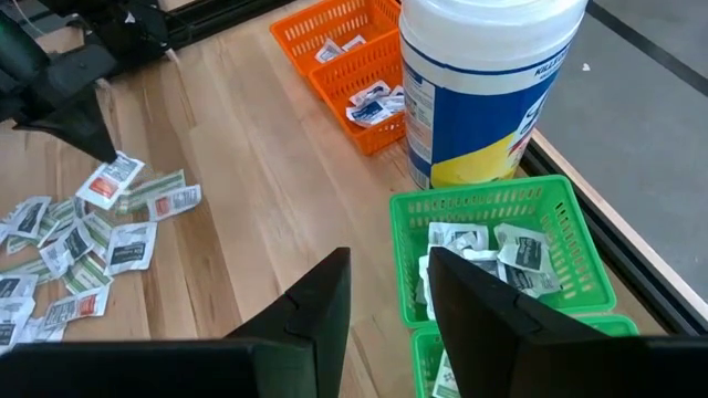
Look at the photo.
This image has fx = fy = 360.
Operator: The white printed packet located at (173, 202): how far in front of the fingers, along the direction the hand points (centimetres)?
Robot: 28.5
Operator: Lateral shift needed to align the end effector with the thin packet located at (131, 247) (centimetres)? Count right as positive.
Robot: -26.1
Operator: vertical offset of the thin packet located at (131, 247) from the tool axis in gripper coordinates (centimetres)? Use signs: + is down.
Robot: 13.0
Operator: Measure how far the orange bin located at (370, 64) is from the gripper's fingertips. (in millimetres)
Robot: 368
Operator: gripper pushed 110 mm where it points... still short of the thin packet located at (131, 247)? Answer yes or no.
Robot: yes
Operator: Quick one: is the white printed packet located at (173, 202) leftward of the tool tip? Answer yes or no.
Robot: yes
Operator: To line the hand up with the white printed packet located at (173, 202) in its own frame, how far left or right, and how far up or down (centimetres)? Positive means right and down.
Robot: -22.7, 9.4
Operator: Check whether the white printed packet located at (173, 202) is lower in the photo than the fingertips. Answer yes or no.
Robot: no
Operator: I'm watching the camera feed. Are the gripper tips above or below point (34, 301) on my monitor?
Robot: above
